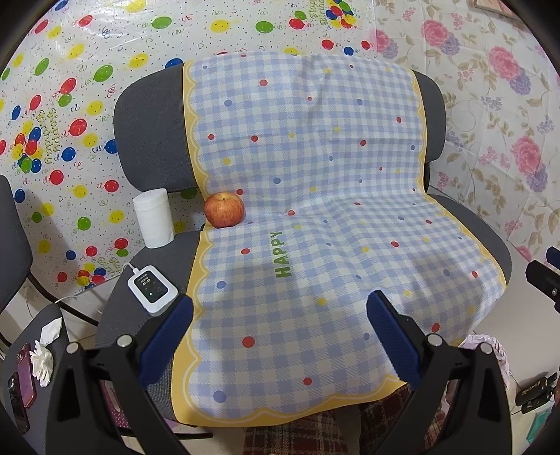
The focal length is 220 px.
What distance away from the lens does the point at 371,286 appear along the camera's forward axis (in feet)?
0.890

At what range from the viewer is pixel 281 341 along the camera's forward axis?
0.233 meters

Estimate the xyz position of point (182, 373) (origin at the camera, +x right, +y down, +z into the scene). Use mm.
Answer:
(-114, 163, 199)

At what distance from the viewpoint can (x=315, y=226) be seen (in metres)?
0.399

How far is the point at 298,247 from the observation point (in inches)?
13.95

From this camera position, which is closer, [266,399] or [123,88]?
[266,399]

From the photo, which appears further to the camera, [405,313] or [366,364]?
[405,313]

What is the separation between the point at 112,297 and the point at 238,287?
0.232 m

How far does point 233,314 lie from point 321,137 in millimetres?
371

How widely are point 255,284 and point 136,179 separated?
340 mm

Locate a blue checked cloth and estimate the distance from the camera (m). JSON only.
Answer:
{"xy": [308, 196], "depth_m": 0.482}

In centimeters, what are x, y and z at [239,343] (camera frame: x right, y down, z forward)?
(-4.7, 12.9, 23.5)

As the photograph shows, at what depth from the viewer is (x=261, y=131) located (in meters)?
0.372

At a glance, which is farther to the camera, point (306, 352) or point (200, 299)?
point (200, 299)

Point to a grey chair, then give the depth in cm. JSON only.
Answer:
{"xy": [151, 133], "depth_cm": 34.1}

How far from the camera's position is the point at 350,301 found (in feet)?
0.843

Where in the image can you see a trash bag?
[501, 353]

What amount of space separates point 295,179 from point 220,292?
0.275m

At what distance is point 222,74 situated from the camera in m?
0.322

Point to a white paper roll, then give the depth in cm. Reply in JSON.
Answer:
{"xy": [154, 218], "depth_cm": 36.4}

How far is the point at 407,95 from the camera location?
15.28 inches

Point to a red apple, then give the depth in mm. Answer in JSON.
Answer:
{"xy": [224, 210], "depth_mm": 405}
